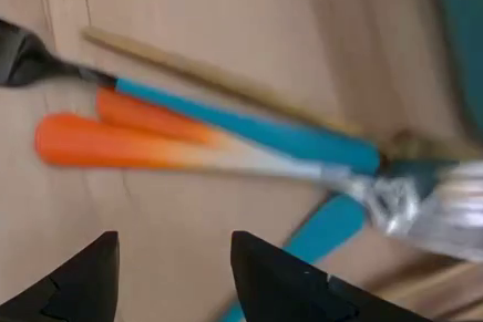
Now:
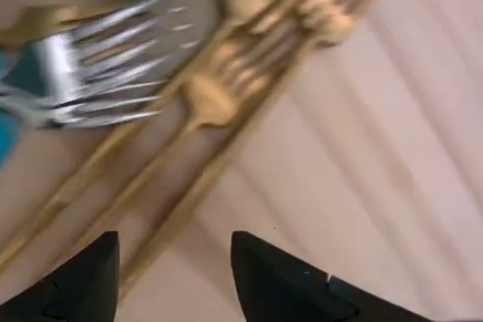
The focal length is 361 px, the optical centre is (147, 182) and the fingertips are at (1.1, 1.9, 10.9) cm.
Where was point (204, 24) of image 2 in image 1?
out of view
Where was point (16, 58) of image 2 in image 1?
[383, 167]
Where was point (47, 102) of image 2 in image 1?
[388, 212]
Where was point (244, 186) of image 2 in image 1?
out of view
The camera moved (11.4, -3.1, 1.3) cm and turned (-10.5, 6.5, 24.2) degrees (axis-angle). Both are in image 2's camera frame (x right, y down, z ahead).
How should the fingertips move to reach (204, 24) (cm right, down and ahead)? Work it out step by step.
Match in image 1: out of view, so can't triangulate
Depth by eye ≈ 14.7 cm
Right of the camera = (x - centre x) × depth / focal length = (204 - 147) × 14.7 / 361 = 2.3 cm
Down from the camera = (y - centre y) × depth / focal length = (24 - 182) × 14.7 / 361 = -6.4 cm
Offset = (right, down, depth) - fingertips = (2.3, -6.4, 14.7) - (1.1, 1.9, 10.9) = (1.2, -8.3, 3.8) cm
Between the fingers? no
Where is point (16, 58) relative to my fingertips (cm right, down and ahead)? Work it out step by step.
Match in image 1: (383, 167)
Lens distortion: small
With the camera's turn undone = (383, 167) rotated by (10.5, -6.5, -24.2) degrees = (299, 17)
Shift in x = 299 - 16 = 283 px
Pixels from centre = 299 - 147 = 152 px
Depth = (focal length × move right - pixels from centre × move ahead) / shift = (361 × 11.4 - 152 × 1.3) / 283 = (4115.4 - 197.6) / 283 = 3917.8 / 283 = 13.8 cm
Right of the camera = (x - centre x) × depth / focal length = (16 - 147) × 13.8 / 361 = -5.0 cm
Down from the camera = (y - centre y) × depth / focal length = (58 - 182) × 13.8 / 361 = -4.7 cm
Offset = (right, down, depth) - fingertips = (-5.0, -4.7, 13.8) - (1.1, 1.9, 10.9) = (-6.1, -6.6, 2.9) cm
Between the fingers? no
